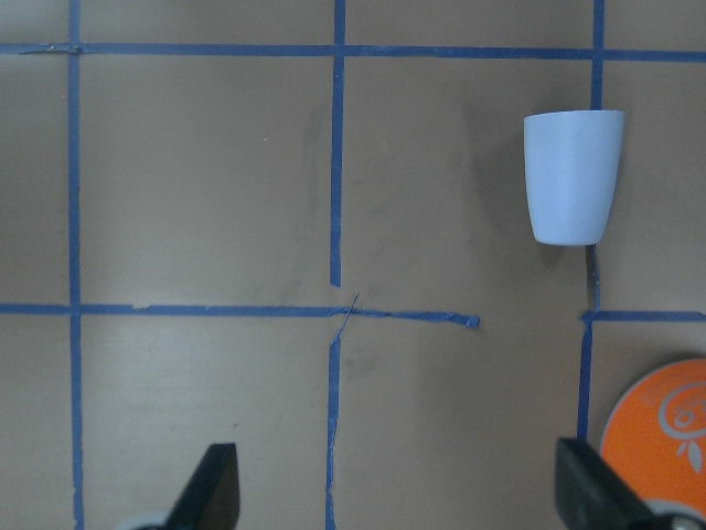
Depth to the point at (428,420), please. Answer in a sentence.
It's about 48.6cm away.

How far apart are the point at (137,237) and the point at (331,154) in real space, point to point? Answer in a sentence.
It comes to 19.6cm.

Looking at this photo, what's the depth of the point at (137,237)? Tell me briefly.
Roughly 47.5cm.

